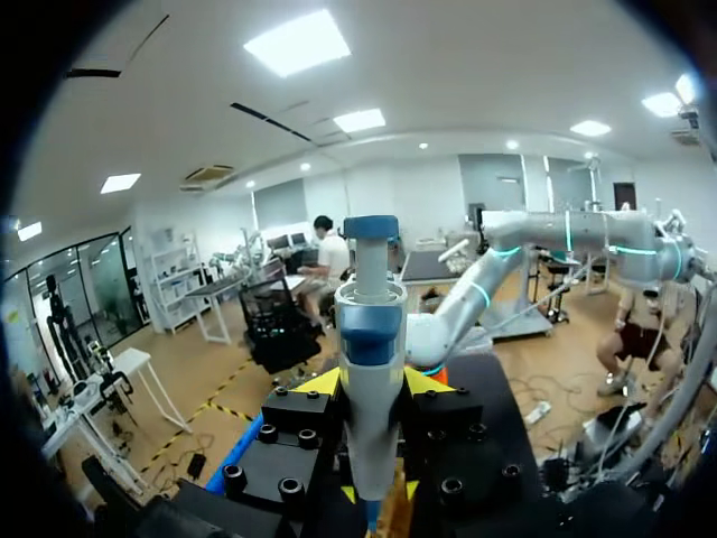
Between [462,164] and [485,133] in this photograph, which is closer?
[485,133]

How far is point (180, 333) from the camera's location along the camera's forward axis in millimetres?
3159

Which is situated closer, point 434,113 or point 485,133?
point 434,113

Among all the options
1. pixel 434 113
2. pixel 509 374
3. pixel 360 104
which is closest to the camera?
pixel 509 374

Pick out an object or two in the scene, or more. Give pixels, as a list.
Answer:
- pipette (370, 325)

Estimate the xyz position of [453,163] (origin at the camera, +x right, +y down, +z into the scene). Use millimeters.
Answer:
(1930, -2620, 4709)

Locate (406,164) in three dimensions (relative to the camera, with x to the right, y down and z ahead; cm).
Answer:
(85.9, -258.6, 490.4)

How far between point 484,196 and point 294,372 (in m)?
5.176

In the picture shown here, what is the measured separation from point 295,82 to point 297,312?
80.22 inches

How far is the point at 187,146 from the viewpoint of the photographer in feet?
6.278

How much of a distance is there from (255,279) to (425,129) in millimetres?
3367

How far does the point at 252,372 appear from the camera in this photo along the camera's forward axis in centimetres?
210.2

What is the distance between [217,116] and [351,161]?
3.518 m

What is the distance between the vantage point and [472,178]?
472.6cm

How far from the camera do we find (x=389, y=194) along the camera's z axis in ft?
16.930

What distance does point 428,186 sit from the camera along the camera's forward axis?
4964 millimetres

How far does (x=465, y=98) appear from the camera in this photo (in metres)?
2.044

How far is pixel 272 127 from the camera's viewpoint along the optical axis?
7.681 feet
